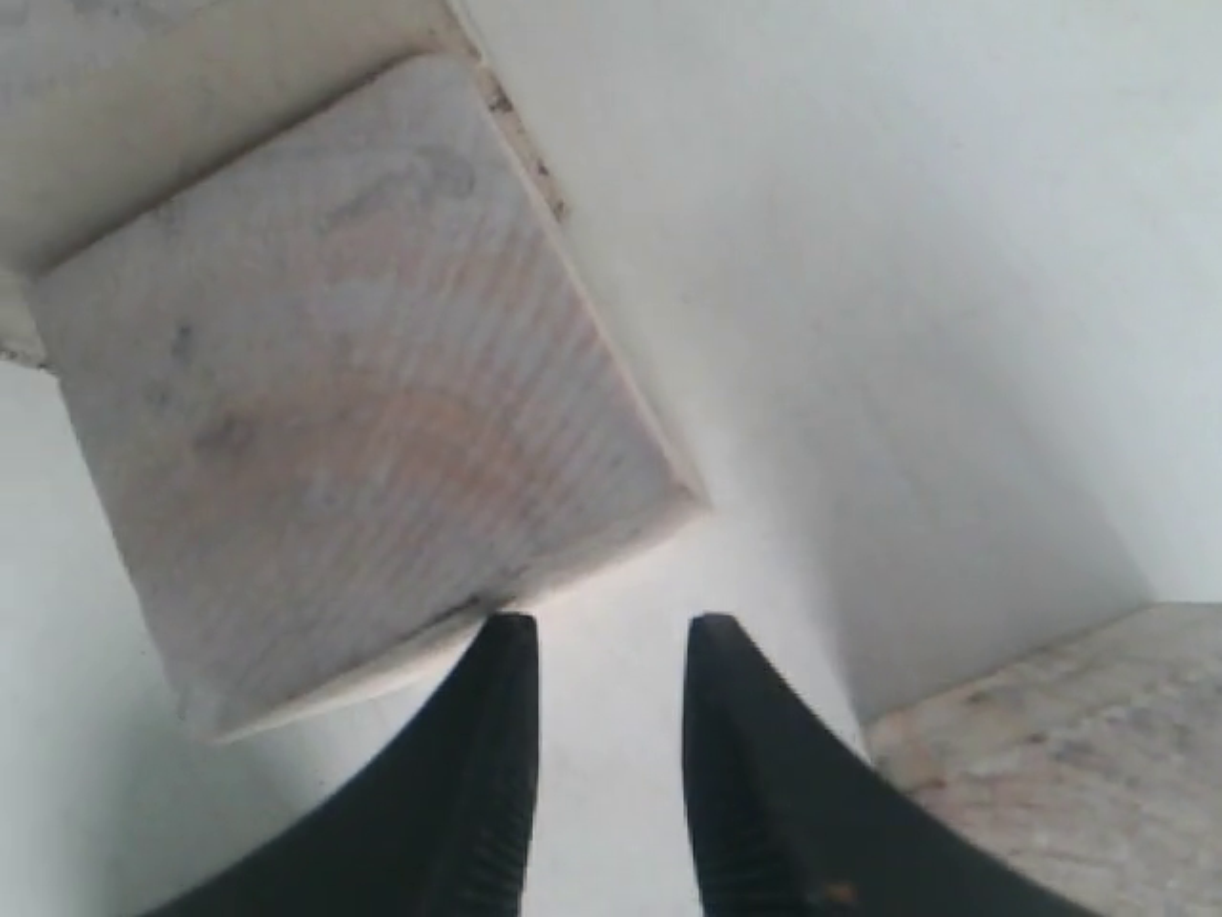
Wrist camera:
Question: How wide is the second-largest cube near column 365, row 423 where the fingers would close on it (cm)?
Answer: Best guess: 6.0 centimeters.

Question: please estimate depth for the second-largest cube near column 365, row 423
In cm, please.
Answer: The depth is 10.3 centimeters.

